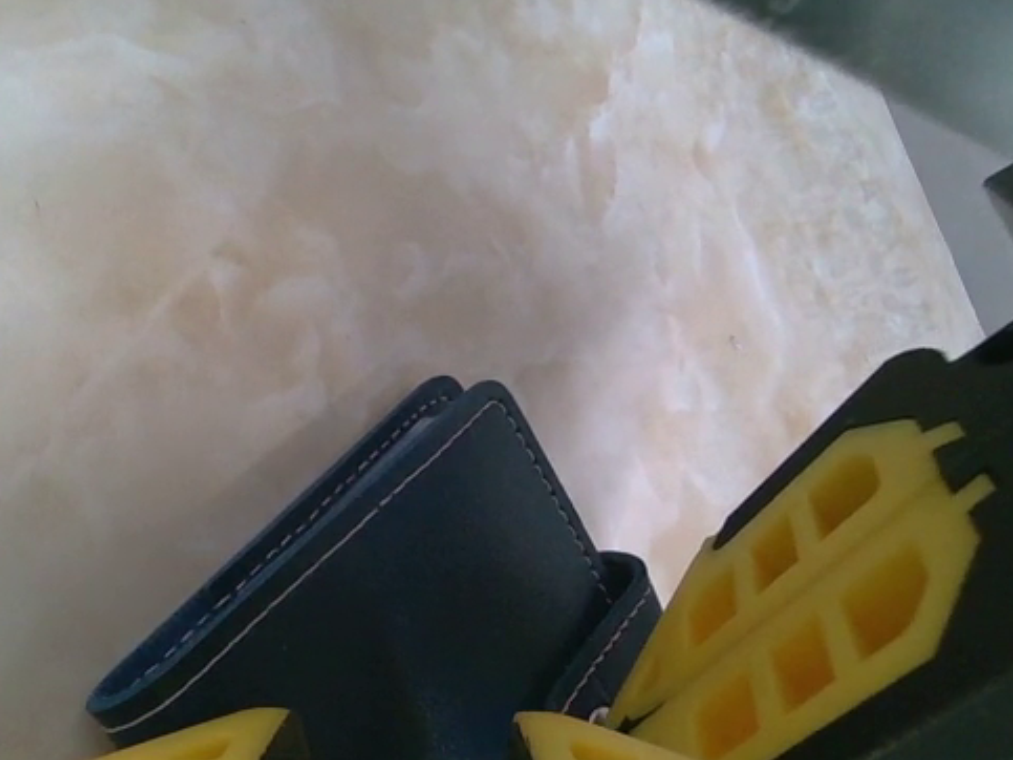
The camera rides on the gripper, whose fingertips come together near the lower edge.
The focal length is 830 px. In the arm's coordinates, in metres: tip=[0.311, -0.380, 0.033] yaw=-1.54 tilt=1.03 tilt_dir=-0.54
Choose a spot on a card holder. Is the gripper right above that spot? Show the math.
Card holder: at (430, 597)
Spot straight below the gripper: (354, 749)
Error right in the image ≈ 0.011 m
Error up in the image ≈ 0.019 m
Image right, in the arm's axes = (cos(yaw), sin(yaw)) = (cos(-1.54), sin(-1.54)) = (0.031, -1.000)
Image up, in the arm's axes = (-sin(yaw), cos(yaw)) = (1.000, 0.031)
Move = error right · image right + error up · image up = 0.011 · (0.031, -1.000) + 0.019 · (1.000, 0.031) = (0.019, -0.010) m
Goal = tip + move = (0.311, -0.380) + (0.019, -0.010) = (0.330, -0.390) m
Length of the move = √(0.019² + (-0.010)²) = 0.021 m
Lined up (within 0.02 m)? 0.021 ≥ 0.02, so no
